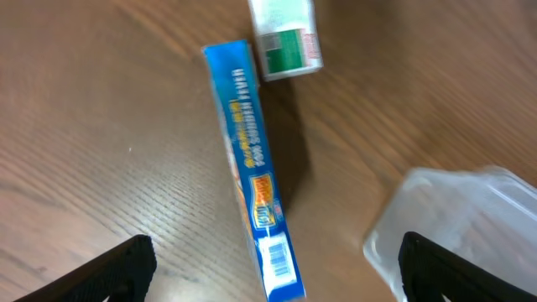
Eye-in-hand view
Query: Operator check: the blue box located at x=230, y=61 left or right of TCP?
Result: left
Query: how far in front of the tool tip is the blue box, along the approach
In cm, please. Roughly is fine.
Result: 10
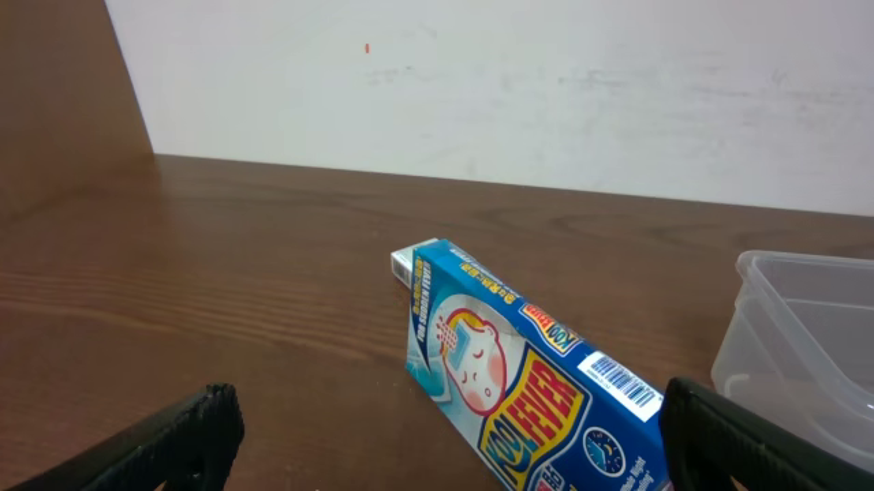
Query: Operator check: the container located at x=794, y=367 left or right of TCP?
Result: right
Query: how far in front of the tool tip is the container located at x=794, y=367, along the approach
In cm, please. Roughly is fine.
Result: 10
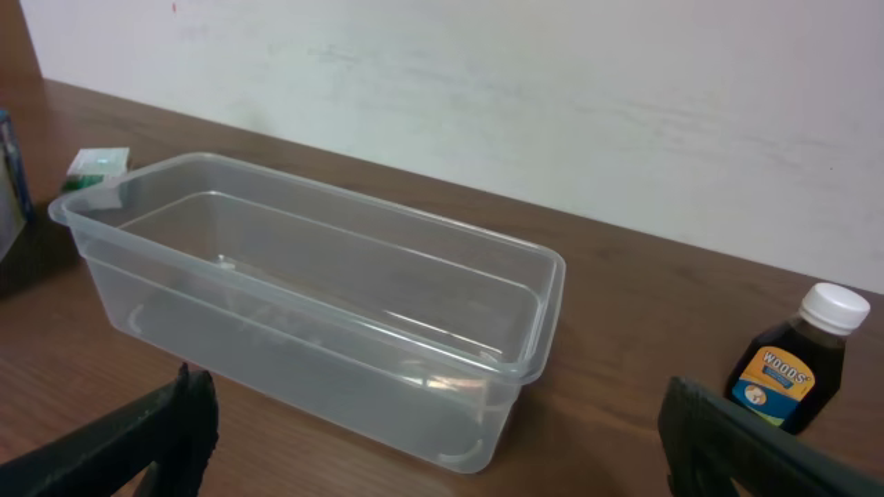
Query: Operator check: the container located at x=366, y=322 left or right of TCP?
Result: left
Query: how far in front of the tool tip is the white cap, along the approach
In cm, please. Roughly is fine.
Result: 16
